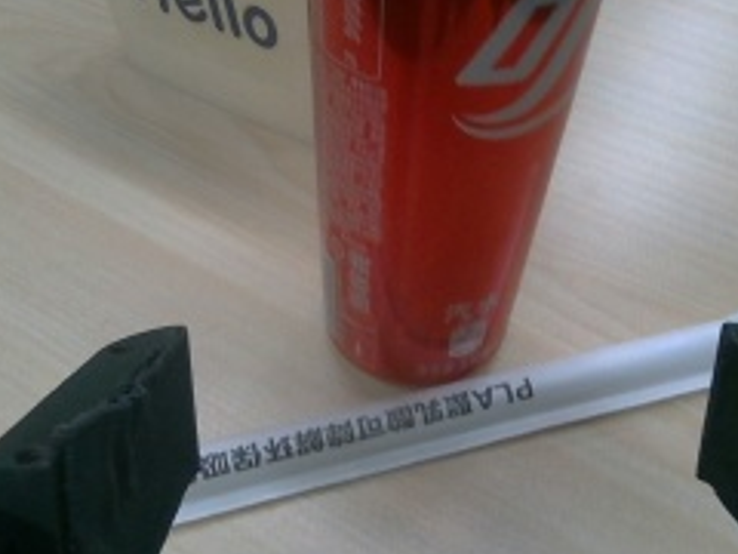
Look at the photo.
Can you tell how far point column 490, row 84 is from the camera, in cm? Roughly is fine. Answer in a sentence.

From where the picture was taken, point column 490, row 84 is about 12 centimetres away.

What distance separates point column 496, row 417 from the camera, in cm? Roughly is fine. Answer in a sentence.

Point column 496, row 417 has a depth from the camera of 18 centimetres.

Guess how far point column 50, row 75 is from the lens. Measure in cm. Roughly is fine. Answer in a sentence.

By my estimate, point column 50, row 75 is 30 centimetres from the camera.

